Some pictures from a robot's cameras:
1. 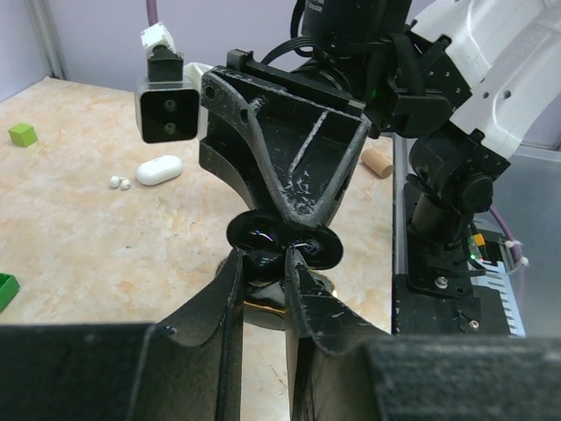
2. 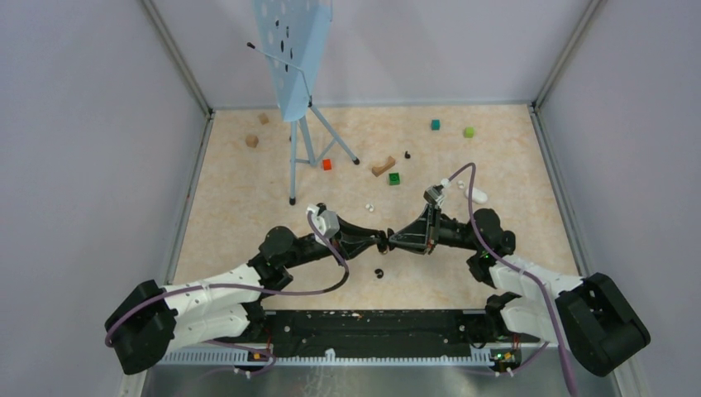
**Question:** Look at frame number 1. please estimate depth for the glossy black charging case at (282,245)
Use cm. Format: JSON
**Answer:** {"result_cm": 16.1}

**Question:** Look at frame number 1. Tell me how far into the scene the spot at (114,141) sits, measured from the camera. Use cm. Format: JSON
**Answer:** {"result_cm": 60.1}

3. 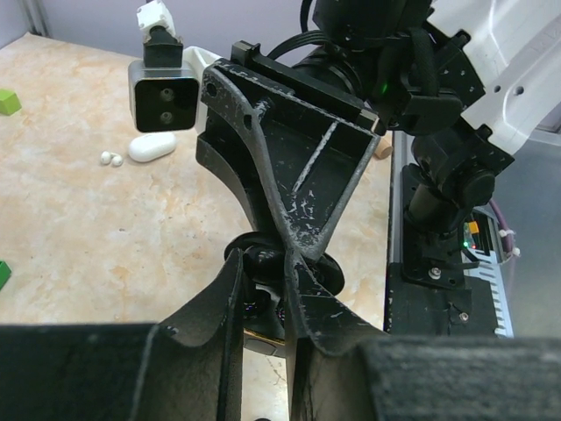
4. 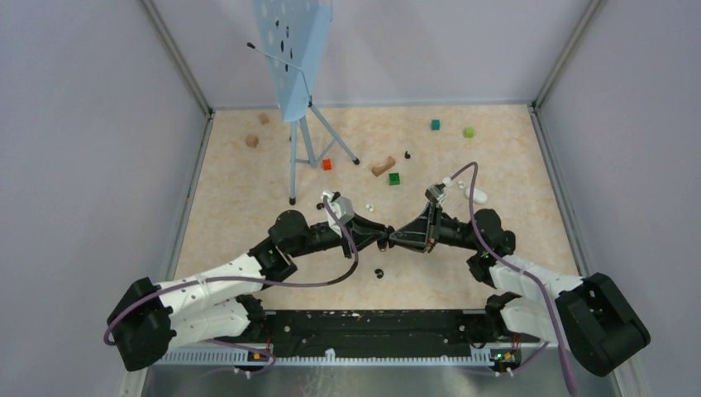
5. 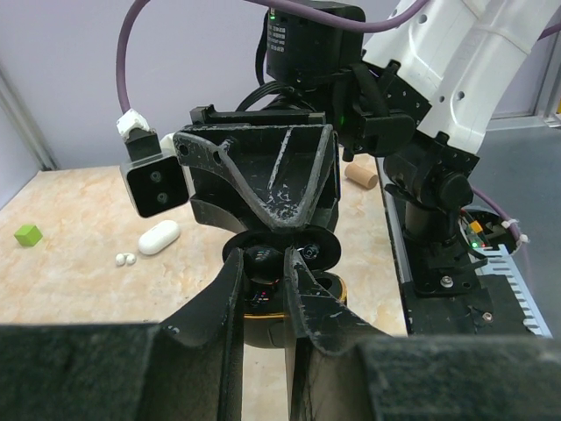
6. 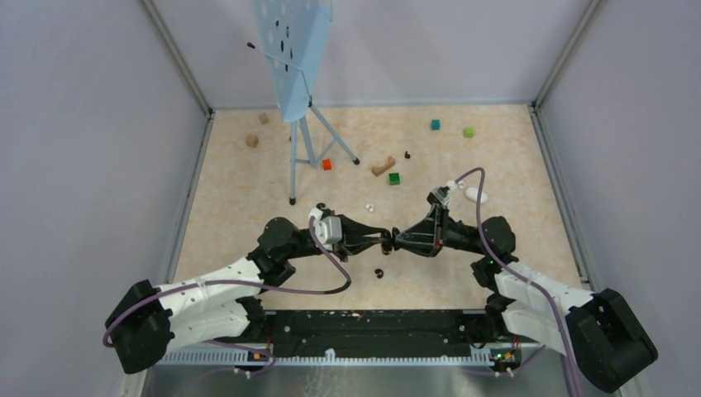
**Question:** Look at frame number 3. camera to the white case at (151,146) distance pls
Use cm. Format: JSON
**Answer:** {"result_cm": 50.2}

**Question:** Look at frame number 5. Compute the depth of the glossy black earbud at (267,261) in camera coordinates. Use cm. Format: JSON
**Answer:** {"result_cm": 14.5}

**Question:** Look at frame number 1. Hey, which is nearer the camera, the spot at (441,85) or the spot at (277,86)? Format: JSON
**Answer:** {"result": "spot at (277,86)"}

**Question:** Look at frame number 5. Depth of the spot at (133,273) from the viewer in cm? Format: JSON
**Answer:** {"result_cm": 52.2}

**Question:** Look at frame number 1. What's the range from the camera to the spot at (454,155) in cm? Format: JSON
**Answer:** {"result_cm": 38.1}

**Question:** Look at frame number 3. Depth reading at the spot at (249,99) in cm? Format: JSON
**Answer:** {"result_cm": 20.5}

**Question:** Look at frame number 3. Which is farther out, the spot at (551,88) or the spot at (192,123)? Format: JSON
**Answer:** {"result": "spot at (551,88)"}

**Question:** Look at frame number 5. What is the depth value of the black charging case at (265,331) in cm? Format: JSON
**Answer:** {"result_cm": 15.4}

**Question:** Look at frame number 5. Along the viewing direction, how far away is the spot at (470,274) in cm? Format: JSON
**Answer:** {"result_cm": 43.5}

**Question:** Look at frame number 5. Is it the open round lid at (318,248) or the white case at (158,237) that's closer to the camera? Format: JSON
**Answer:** {"result": "open round lid"}

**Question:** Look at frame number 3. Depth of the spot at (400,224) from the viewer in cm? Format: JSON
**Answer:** {"result_cm": 48.5}

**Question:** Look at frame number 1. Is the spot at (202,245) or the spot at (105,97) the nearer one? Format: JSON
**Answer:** {"result": "spot at (202,245)"}

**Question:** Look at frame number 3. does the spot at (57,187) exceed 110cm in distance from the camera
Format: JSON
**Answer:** {"result": false}

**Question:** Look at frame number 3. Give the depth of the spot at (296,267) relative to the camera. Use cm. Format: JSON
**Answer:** {"result_cm": 12.8}

